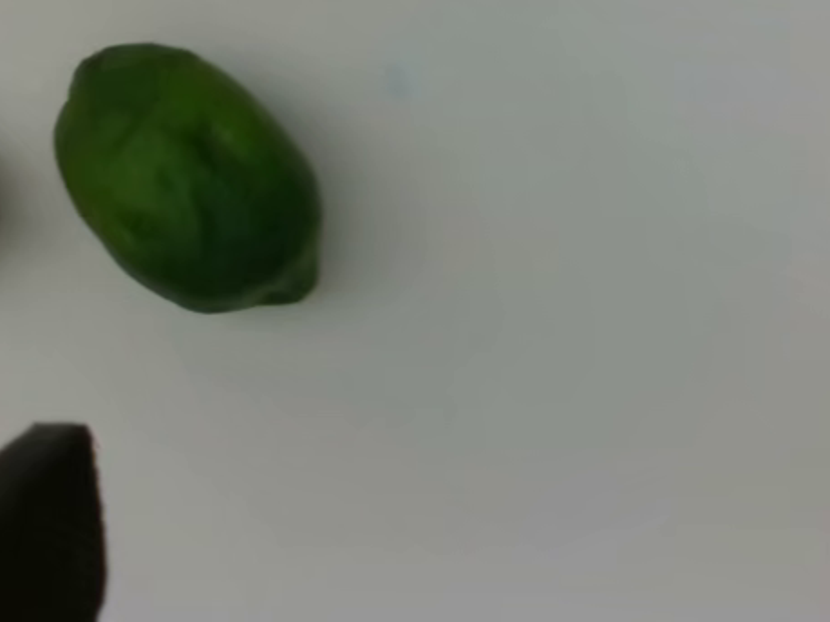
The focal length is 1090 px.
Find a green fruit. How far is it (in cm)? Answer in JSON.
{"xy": [192, 187], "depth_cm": 28.6}
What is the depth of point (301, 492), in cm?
33.8
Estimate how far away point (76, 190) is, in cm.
29.7
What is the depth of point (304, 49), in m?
0.355
